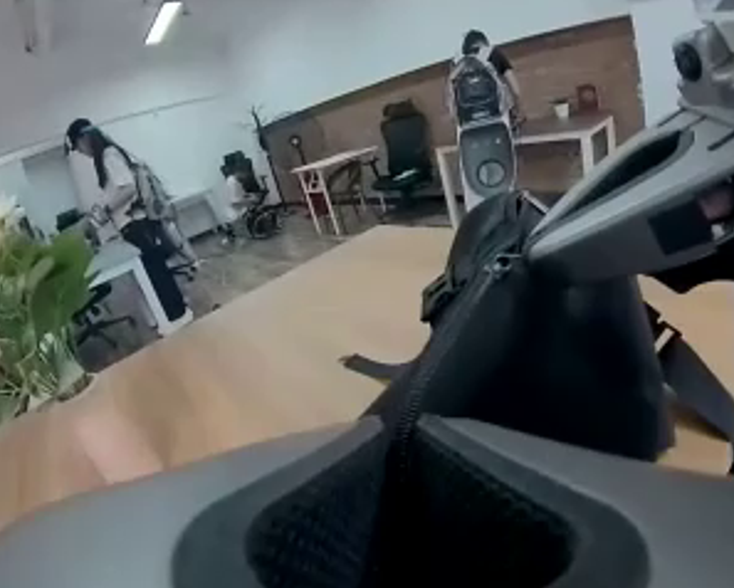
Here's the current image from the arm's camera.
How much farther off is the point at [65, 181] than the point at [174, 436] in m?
By about 3.90 m.
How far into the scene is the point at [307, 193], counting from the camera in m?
It's about 3.83 m away.
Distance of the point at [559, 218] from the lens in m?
Approximately 0.15 m.
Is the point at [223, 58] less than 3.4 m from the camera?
No
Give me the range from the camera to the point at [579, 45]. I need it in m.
Close to 2.08 m.
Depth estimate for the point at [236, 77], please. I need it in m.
4.76 m.
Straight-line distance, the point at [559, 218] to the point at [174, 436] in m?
About 0.46 m apart.
